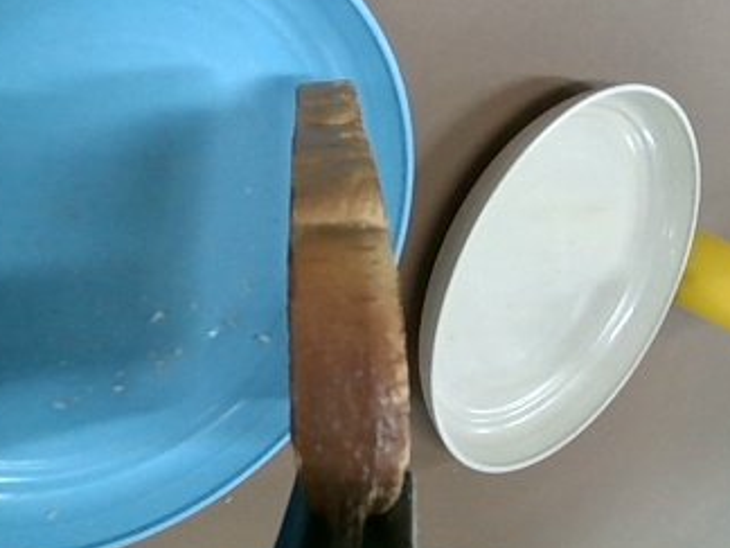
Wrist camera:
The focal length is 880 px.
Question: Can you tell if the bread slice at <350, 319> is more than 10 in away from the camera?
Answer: No.

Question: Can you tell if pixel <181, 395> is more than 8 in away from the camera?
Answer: Yes.

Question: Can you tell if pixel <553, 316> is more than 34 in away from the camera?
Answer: No.

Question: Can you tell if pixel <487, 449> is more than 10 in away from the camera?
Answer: Yes.

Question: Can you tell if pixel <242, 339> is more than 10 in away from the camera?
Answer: Yes.

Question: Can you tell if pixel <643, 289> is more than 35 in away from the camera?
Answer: No.

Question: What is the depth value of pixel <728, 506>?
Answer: ~32.2 in.

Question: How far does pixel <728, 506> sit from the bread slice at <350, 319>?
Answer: ~30.8 in.

